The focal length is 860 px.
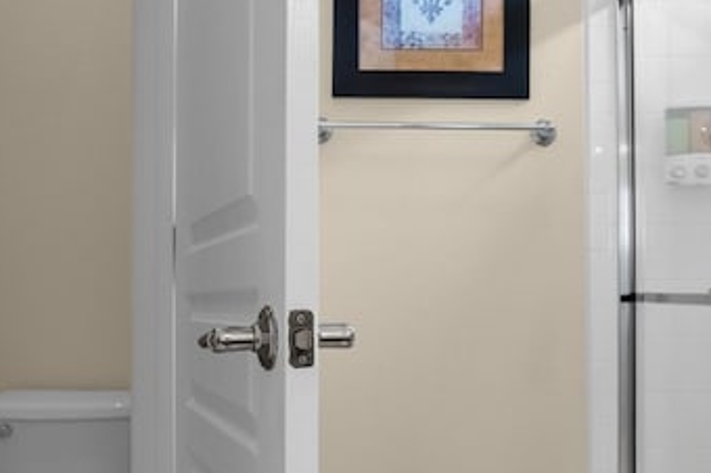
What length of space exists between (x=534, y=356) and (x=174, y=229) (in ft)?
3.29

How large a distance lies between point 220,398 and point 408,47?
130 centimetres

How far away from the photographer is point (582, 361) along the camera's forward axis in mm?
2097

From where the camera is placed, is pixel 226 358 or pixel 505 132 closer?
pixel 226 358

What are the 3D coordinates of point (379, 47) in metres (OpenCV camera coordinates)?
(0.06, -0.47, 2.18)

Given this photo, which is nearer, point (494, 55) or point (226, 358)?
point (226, 358)

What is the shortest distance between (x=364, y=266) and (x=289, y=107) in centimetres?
138

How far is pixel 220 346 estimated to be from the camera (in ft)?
2.78

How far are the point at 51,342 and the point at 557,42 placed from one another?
57.5 inches

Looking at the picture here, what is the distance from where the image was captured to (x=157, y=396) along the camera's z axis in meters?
1.54

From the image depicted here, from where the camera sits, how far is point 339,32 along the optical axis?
2180 millimetres

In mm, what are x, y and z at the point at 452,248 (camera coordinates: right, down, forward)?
(245, 29, 2138)

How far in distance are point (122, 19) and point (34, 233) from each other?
0.57m

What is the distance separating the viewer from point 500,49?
7.07 feet

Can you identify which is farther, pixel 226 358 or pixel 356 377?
pixel 356 377

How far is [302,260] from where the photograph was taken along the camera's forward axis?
0.78 metres

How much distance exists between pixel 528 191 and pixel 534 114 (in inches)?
7.7

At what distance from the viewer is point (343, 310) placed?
214cm

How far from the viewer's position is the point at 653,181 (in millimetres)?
1930

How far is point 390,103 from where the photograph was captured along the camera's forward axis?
7.15ft

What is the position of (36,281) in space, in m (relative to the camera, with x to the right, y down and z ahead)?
(-0.78, 0.12, 2.19)
